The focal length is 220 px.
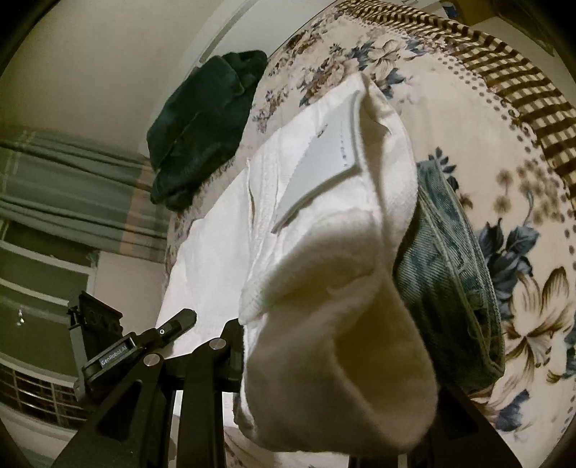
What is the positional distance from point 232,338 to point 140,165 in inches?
76.70

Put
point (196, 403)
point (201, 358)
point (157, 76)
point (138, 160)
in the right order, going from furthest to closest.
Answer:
1. point (138, 160)
2. point (157, 76)
3. point (201, 358)
4. point (196, 403)

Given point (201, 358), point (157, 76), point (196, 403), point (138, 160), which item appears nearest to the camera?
point (196, 403)

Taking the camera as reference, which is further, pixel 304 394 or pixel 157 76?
pixel 157 76

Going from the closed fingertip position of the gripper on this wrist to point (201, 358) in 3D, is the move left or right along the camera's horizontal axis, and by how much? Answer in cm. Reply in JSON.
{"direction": "left", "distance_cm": 3.3}

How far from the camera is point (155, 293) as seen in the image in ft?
4.408

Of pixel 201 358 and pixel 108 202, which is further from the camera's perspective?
pixel 108 202

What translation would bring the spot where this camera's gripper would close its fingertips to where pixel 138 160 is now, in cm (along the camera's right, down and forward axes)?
(-121.6, -73.0, 130.2)

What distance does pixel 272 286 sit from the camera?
7.8 centimetres

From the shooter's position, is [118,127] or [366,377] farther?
[118,127]

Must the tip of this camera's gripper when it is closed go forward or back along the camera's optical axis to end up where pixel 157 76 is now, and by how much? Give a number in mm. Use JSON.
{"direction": "forward", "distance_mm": 782}

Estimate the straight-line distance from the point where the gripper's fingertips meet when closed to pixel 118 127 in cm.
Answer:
186.1

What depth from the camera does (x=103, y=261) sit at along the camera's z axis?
1134 millimetres

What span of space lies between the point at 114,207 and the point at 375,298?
1746mm

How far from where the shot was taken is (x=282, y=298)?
0.079 meters

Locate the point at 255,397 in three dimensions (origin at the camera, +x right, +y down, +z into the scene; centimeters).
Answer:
(-1.0, 5.1, 6.0)

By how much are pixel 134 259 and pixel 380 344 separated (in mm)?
1674

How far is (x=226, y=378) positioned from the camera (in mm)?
67

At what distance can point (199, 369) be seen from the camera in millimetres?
64

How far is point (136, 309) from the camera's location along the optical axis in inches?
47.40

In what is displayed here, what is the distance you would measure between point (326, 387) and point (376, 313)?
0.029 metres

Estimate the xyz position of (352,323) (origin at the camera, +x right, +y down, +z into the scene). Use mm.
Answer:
(21, 25, 65)

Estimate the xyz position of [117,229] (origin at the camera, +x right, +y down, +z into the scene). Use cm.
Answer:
(-116.0, -10.0, 120.4)

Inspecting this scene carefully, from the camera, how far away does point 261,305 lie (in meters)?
0.079

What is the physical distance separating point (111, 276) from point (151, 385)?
5.243 ft

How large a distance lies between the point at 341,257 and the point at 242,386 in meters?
0.058

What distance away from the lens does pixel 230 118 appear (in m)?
0.775
